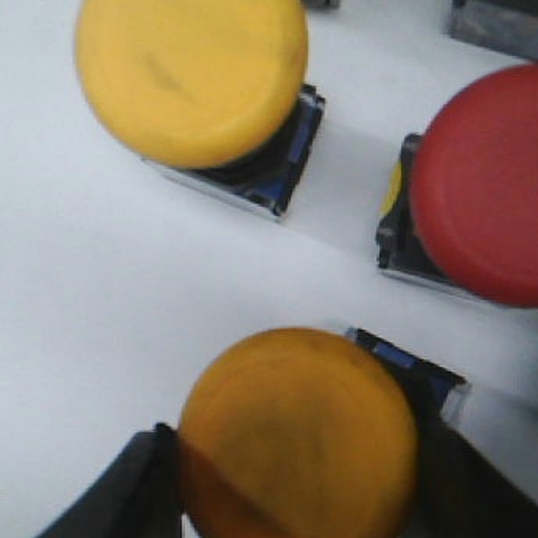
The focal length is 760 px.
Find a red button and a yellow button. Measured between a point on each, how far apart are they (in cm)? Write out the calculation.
Red button: at (534, 184), depth ≈ 11.9 cm
Yellow button: at (192, 53), depth ≈ 12.2 cm
Gap across the image ≈ 5.8 cm
Depth gap = 12.2 - 11.9 = 0.3 cm
Straight-line distance = √(gap across the image² + depth gap²) = √(5.8² + 0.3²) = 5.8 cm
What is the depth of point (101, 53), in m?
0.12
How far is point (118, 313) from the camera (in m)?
0.20
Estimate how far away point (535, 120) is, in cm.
11.9
